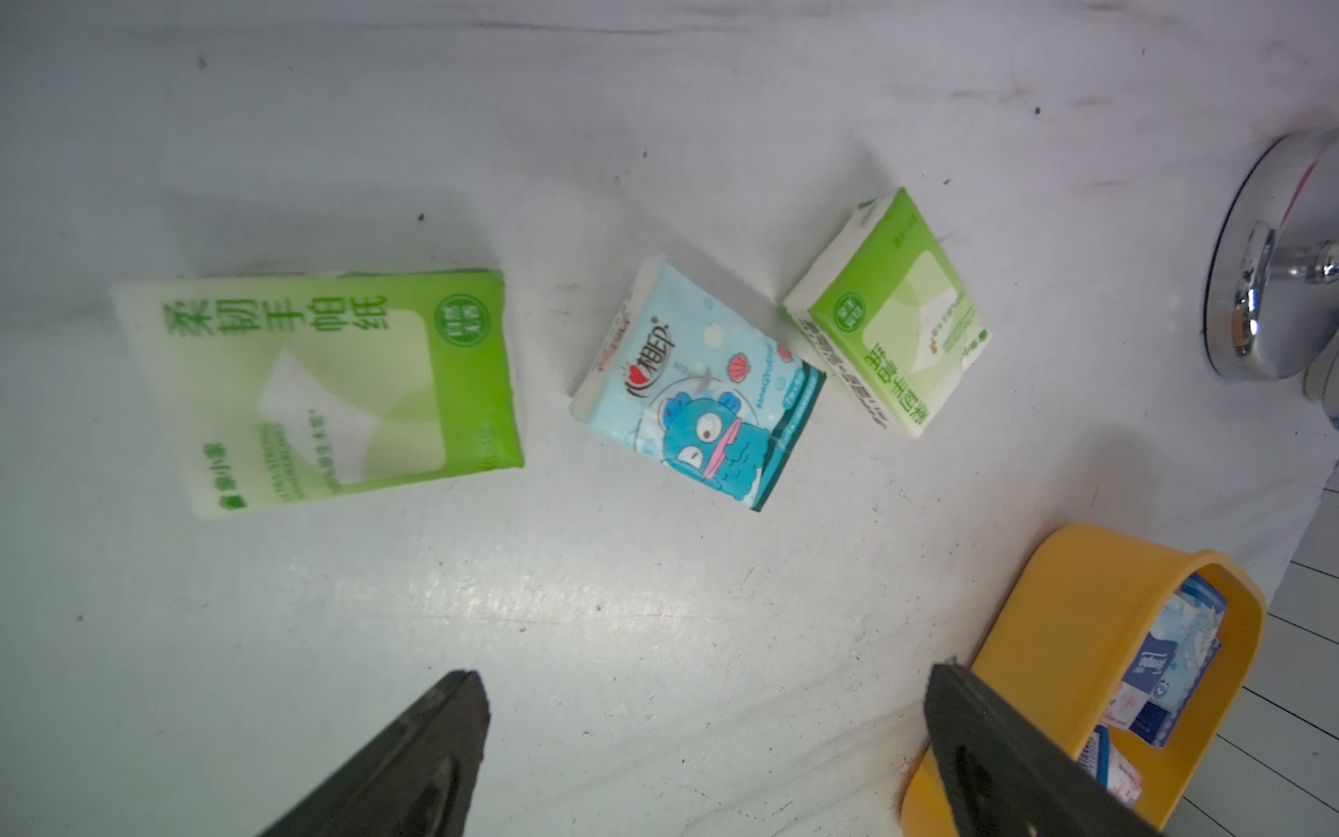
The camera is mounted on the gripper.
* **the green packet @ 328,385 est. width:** 48 mm
